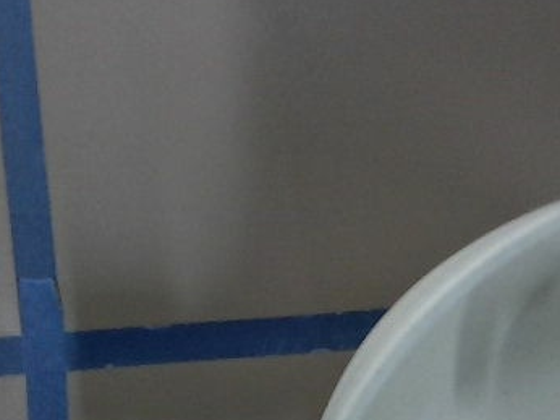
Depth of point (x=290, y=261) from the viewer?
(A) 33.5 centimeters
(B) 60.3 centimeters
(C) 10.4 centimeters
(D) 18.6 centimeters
D
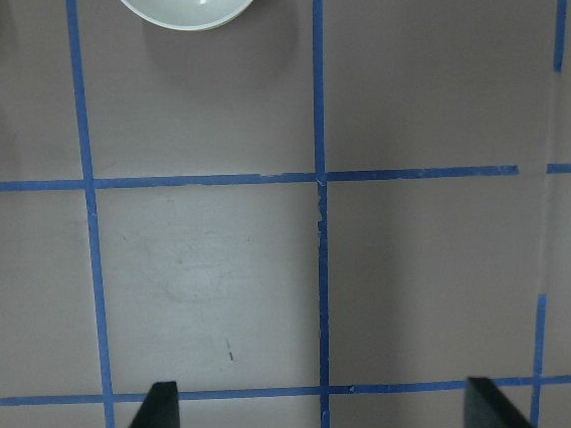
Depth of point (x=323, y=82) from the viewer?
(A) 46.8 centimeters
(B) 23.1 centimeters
A
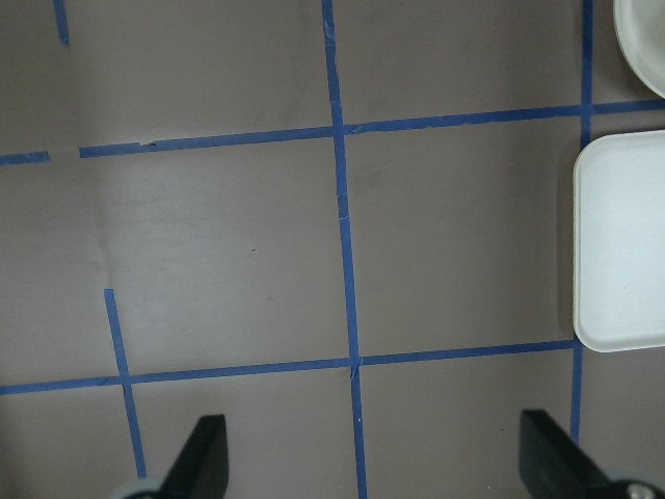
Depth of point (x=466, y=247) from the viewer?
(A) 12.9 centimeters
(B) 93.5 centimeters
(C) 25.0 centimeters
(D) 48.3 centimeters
D
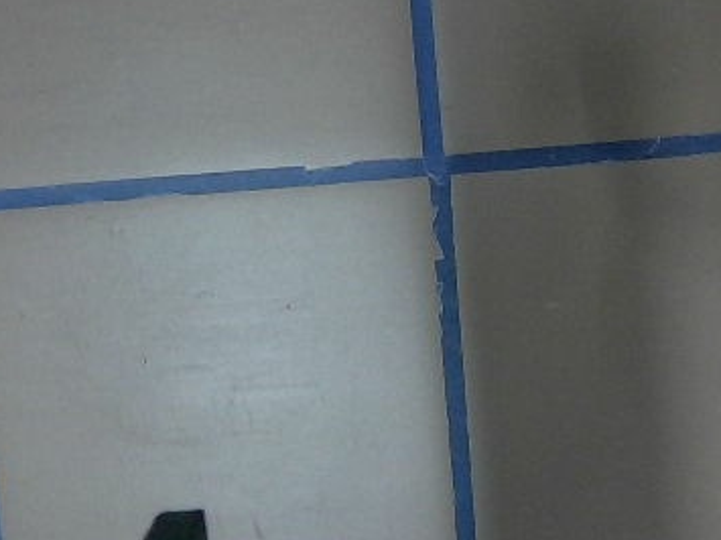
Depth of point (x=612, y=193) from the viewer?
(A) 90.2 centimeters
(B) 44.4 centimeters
B
